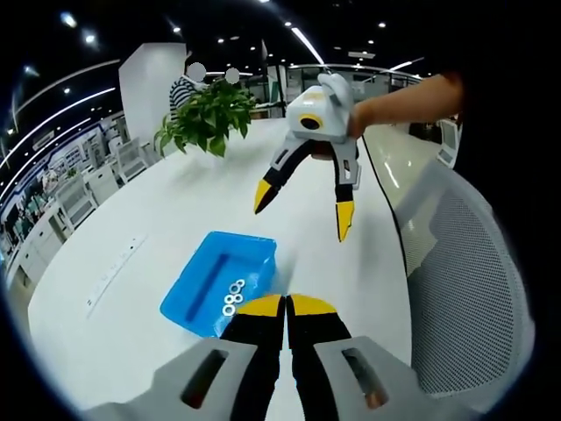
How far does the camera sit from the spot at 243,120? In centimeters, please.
I'd say 59.0 centimeters.
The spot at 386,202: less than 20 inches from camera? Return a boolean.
true
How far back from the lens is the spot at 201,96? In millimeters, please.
Roughly 536 millimeters.
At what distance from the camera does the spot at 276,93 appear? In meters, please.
It's roughly 1.674 meters from the lens.
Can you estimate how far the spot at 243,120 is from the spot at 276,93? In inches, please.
The distance is about 56.1 inches.
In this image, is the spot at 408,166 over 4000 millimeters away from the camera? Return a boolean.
false
